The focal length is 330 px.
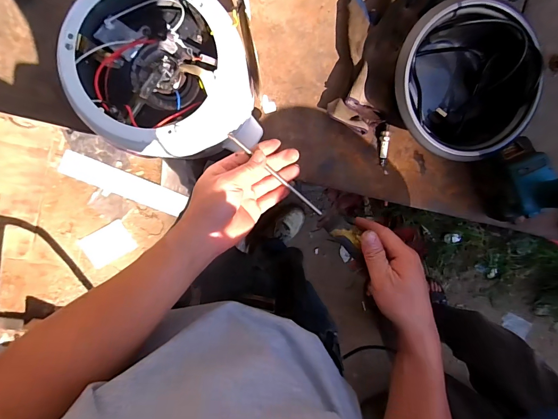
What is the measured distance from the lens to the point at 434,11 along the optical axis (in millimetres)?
381

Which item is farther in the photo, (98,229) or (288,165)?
(98,229)

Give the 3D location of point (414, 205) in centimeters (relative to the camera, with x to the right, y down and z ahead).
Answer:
(21.6, -0.7, 50.8)

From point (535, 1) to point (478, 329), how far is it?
819 millimetres

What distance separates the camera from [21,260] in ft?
4.482

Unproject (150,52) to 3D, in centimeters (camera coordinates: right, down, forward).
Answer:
(-15.4, -19.0, 39.9)

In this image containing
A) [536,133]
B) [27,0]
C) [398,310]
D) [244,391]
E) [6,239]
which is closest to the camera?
[244,391]

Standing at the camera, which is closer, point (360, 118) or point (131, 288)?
point (131, 288)

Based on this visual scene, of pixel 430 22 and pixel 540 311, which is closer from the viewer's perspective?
pixel 430 22

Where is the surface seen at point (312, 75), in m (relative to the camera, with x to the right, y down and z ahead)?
(0.052, -0.203, 0.484)

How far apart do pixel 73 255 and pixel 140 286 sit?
1277 millimetres

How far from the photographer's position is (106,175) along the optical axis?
134.2 centimetres

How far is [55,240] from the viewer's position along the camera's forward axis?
4.508 ft

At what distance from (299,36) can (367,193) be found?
0.258m

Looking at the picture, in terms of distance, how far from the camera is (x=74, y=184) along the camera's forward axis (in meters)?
1.344

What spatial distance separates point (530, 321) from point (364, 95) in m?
1.661

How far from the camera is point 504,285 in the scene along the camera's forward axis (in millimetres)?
1455

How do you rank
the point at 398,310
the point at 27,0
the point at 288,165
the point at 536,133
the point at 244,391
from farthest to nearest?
1. the point at 536,133
2. the point at 27,0
3. the point at 288,165
4. the point at 398,310
5. the point at 244,391

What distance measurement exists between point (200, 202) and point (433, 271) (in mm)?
1364

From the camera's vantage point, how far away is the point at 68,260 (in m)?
1.401

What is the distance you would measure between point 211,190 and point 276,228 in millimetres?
955

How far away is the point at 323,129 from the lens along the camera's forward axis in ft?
1.618

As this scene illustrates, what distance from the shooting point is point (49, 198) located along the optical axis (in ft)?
4.406
